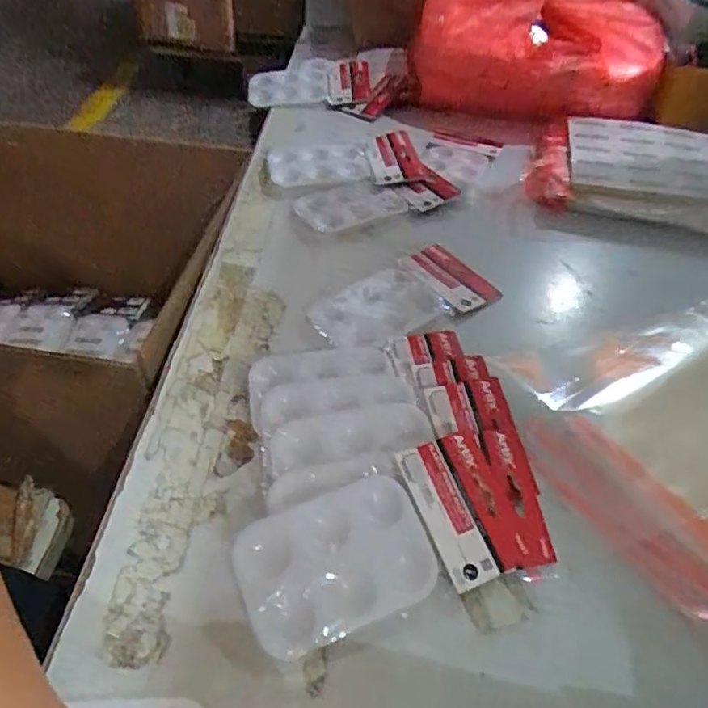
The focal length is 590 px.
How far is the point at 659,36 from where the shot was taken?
2.639 ft

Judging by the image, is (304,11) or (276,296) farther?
(304,11)

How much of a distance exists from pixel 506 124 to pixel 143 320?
0.636 metres

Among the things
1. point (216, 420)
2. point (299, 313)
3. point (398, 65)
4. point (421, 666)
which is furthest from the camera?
point (398, 65)

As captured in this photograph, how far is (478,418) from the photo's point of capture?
460 mm

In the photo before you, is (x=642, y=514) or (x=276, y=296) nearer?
(x=642, y=514)

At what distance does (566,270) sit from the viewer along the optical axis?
2.088ft

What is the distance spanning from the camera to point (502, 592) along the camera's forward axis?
0.390m

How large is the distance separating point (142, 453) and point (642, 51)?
33.65 inches

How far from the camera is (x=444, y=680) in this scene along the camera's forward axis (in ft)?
1.167

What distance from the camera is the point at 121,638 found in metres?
0.363

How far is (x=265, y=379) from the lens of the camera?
50.0 cm

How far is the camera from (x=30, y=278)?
1048 millimetres

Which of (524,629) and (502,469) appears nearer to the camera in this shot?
(524,629)

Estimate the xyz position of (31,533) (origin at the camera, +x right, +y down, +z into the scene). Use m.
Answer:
(-0.319, 0.177, 0.583)

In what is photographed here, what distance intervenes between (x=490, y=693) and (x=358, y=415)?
0.205 m

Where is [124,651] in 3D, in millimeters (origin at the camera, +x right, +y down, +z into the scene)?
(-140, 181, 358)

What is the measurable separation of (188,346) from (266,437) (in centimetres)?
14.6

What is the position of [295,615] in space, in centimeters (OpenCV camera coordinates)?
(-3.7, 16.3, 36.7)

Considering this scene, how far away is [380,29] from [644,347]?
2.259 feet

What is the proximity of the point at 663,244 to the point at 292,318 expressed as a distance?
446 mm

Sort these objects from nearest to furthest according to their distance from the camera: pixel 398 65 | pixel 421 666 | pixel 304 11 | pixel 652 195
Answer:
pixel 421 666 → pixel 652 195 → pixel 398 65 → pixel 304 11

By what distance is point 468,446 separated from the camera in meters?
0.434
